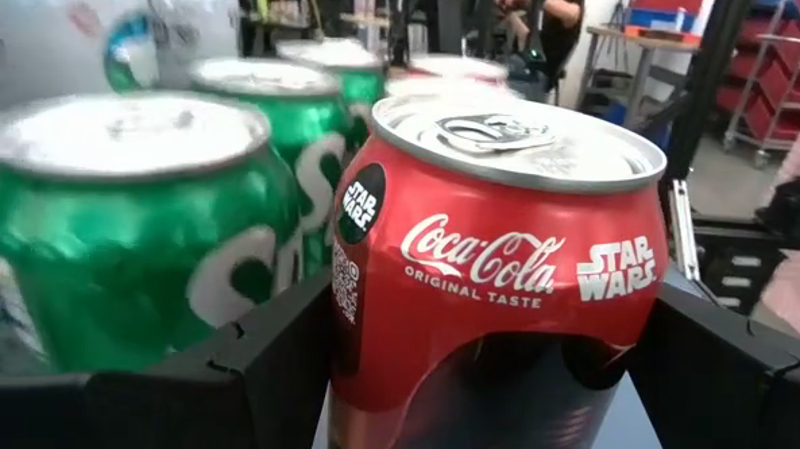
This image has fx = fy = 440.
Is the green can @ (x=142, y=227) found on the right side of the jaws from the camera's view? No
